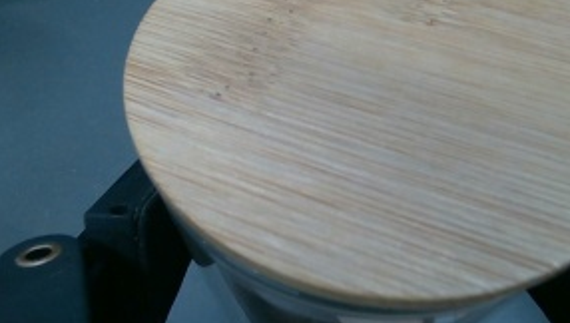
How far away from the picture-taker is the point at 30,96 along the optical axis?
0.218 meters

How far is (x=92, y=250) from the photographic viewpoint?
7.3 centimetres

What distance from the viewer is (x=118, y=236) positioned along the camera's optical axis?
7.2cm

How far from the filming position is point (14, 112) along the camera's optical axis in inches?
8.34

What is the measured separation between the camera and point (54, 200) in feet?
0.600

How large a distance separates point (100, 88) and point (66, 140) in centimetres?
3.3

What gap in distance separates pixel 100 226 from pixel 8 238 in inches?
5.15

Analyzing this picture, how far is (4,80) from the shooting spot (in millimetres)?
225

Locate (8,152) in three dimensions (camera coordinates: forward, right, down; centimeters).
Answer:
(19.9, -12.3, -0.4)

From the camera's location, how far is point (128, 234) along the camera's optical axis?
2.81 inches

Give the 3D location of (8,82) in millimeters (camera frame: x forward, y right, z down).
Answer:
(224, -140, -40)

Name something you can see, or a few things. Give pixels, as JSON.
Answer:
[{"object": "lid", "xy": [391, 102]}]

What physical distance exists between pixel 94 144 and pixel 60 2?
0.119m

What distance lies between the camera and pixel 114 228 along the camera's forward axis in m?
0.071
